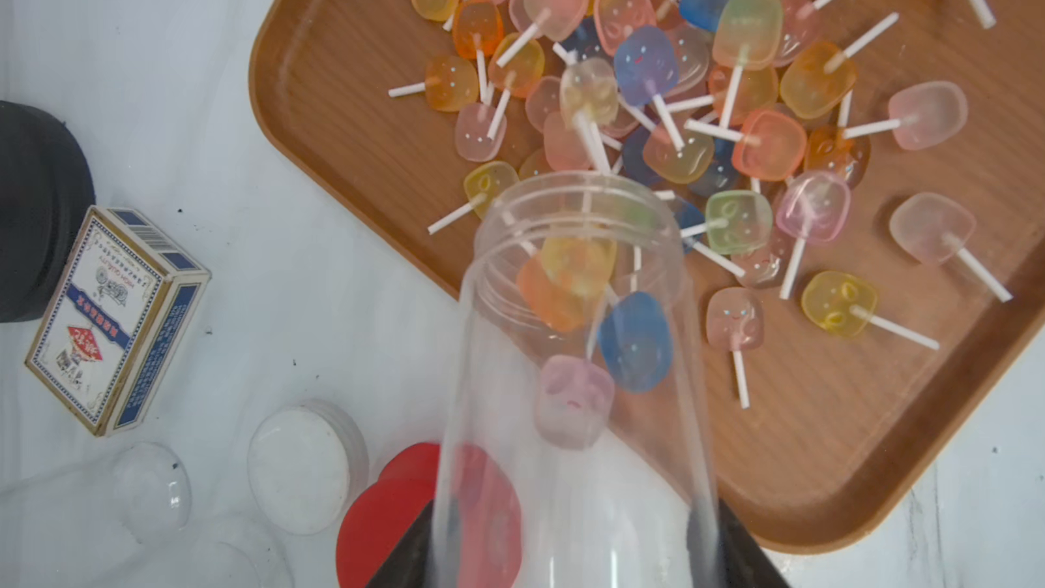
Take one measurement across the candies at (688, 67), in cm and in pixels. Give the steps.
True size ≈ 2.2 cm
Opposite edges: (688, 89), (689, 27)
Size in pixels = √((689 − 688)² + (89 − 27)²) = 62 px
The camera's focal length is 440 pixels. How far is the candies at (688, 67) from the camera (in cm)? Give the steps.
Distance from the camera = focal length × true size ÷ size in pixels = 440 × 2.2 ÷ 62 = 15.6 cm
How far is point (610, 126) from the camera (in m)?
0.167
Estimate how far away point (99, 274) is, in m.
0.211
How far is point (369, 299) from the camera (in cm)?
20.3
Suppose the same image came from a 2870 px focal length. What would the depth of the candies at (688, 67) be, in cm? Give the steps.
Distance from the camera = focal length × true size ÷ size in pixels = 2870 × 2.2 ÷ 62 = 101.8 cm
